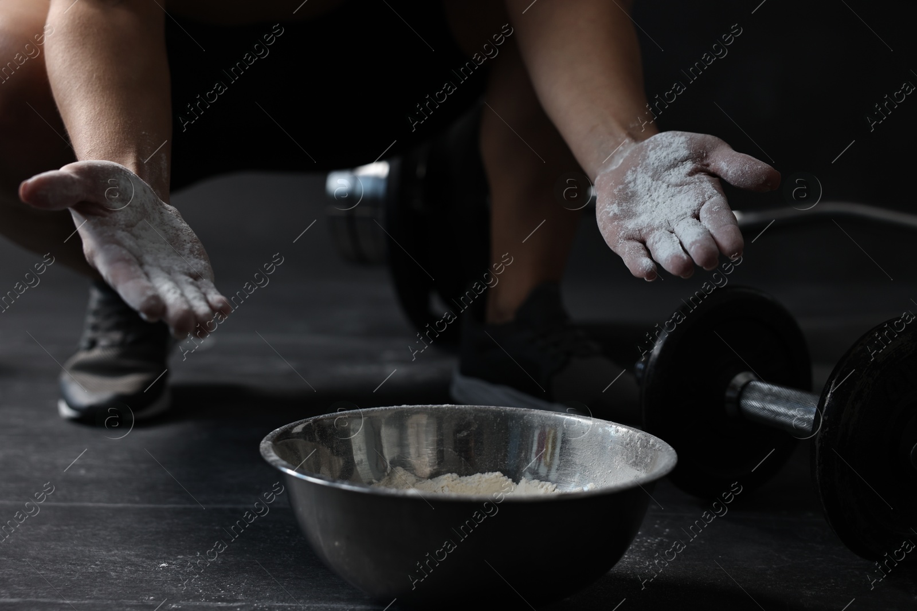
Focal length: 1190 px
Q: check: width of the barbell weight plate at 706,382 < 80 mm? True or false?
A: False.
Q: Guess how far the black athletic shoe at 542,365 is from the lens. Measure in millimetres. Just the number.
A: 1186
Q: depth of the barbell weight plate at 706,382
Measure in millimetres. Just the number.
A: 1003
